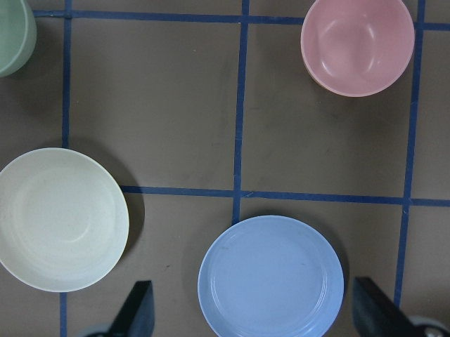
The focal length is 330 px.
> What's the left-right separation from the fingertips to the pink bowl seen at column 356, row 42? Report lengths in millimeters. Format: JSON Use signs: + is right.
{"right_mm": 161}
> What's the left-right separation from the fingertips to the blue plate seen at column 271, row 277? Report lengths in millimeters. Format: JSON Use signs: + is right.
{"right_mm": 51}
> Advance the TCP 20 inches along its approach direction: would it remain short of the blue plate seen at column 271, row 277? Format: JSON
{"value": false}
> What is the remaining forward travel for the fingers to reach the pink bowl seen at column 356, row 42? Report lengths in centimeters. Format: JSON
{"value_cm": 29.1}
